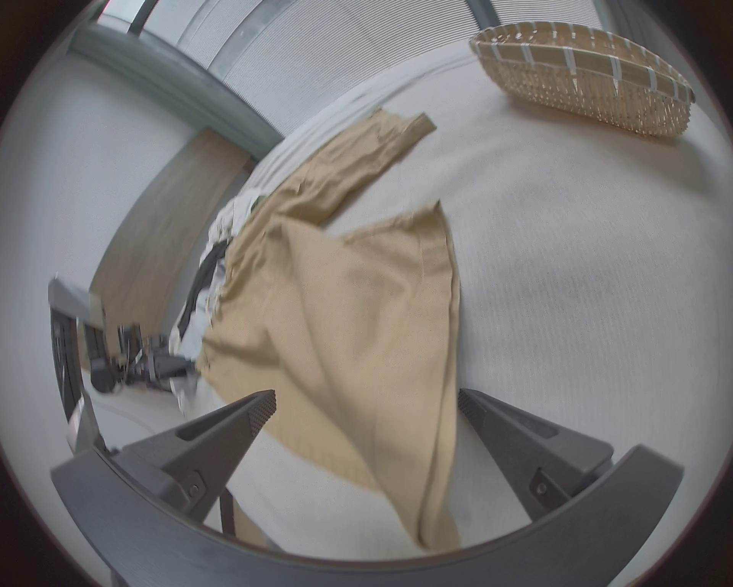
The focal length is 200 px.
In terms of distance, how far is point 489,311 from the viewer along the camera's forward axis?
9.5 cm

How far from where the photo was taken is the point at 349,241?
0.180 meters

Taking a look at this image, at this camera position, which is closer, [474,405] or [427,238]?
[474,405]

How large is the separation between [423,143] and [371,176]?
69 mm

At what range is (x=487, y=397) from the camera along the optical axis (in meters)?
0.071

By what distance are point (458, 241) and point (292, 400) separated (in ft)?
0.593

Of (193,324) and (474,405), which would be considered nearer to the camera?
(474,405)

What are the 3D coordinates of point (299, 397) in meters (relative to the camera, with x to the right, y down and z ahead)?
(-0.056, 0.088, 0.152)

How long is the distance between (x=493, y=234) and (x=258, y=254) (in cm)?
28.5

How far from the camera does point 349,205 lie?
0.215 m

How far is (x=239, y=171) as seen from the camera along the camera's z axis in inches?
40.33

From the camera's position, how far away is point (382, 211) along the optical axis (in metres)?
0.176

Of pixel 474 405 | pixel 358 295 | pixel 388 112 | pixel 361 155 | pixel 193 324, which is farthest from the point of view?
pixel 193 324

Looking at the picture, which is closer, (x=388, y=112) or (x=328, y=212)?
(x=328, y=212)

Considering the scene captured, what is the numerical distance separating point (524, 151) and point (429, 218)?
0.317 ft

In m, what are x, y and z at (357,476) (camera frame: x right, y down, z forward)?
(-0.005, 0.116, 0.098)

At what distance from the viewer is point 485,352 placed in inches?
3.50

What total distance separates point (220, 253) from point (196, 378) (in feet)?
1.039

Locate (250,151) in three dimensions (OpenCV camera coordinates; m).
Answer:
(-0.780, -0.967, 1.046)

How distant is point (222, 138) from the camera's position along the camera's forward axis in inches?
35.86

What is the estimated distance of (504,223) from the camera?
0.335 ft

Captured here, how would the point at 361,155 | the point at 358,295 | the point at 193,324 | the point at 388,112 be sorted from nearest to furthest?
the point at 358,295 < the point at 361,155 < the point at 388,112 < the point at 193,324

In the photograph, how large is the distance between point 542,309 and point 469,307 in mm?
38
